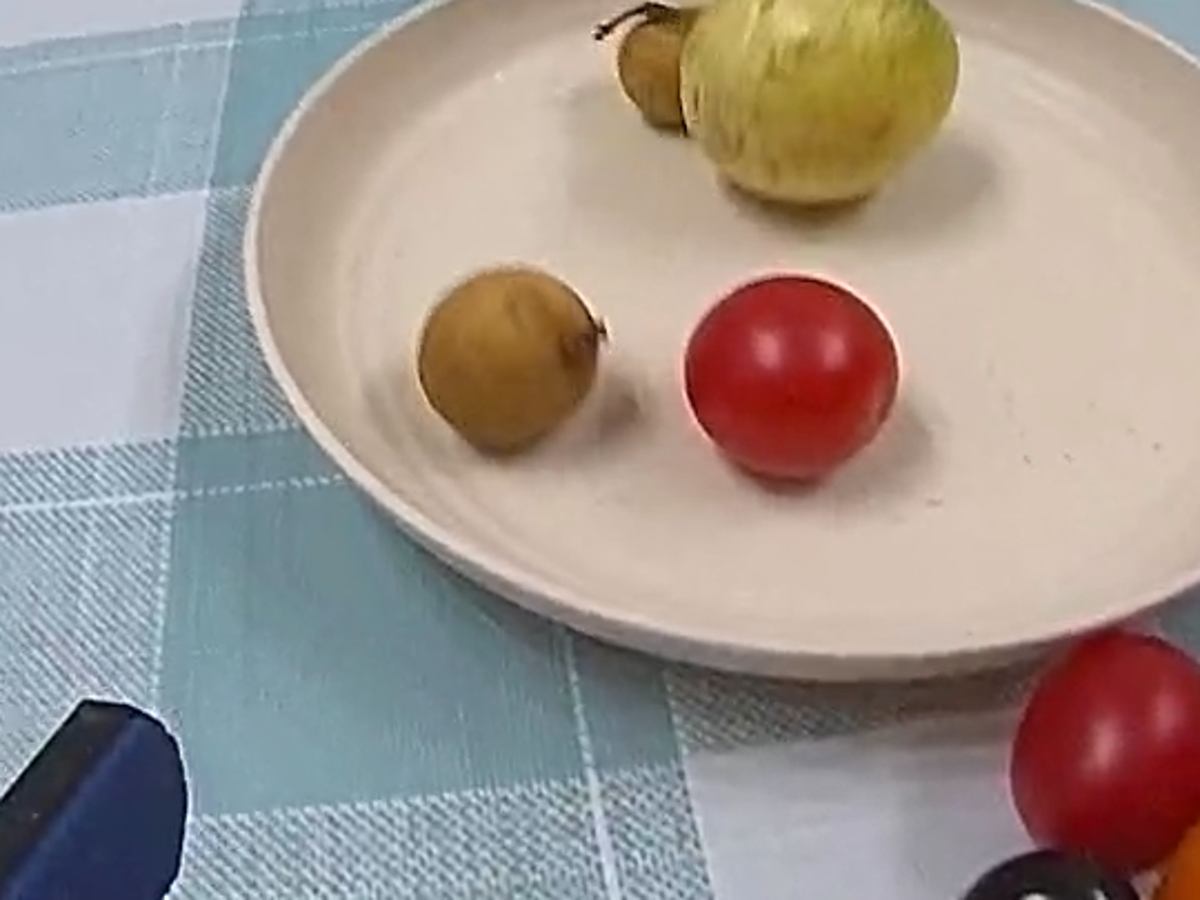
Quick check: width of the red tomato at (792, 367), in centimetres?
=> 3.1 centimetres
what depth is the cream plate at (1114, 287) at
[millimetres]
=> 257 millimetres
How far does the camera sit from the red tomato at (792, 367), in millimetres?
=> 200 millimetres
